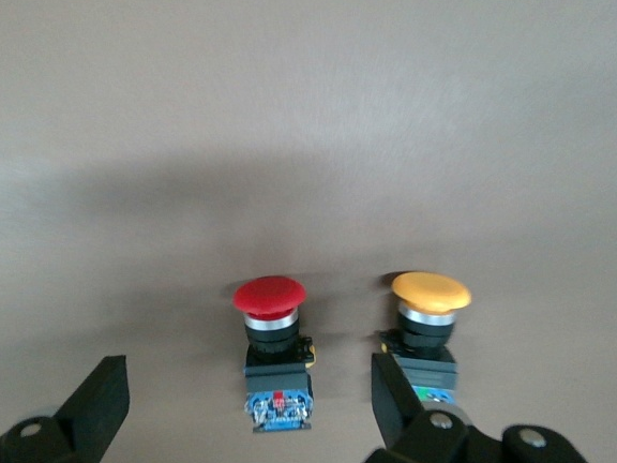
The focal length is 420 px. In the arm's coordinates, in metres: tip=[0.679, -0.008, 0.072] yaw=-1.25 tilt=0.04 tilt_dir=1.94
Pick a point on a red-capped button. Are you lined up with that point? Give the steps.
Red-capped button: at (264, 297)
Spot straight below the gripper: (258, 317)
Error right in the image ≈ 0.003 m
Error up in the image ≈ 0.009 m
Image right, in the arm's axes = (cos(yaw), sin(yaw)) = (cos(-1.25), sin(-1.25)) = (0.315, -0.949)
Image up, in the arm's axes = (-sin(yaw), cos(yaw)) = (0.949, 0.315)
Move = error right × image right + error up × image up = 0.003 × (0.315, -0.949) + 0.009 × (0.949, 0.315) = (0.009, 0.000) m
New position = tip + move = (0.679, -0.008) + (0.009, 0.000) = (0.688, -0.008) m
Distance to move = √(0.009² + 0.000²) = 0.009 m
Lined up (within 0.02 m)? 0.009 < 0.02, so yes
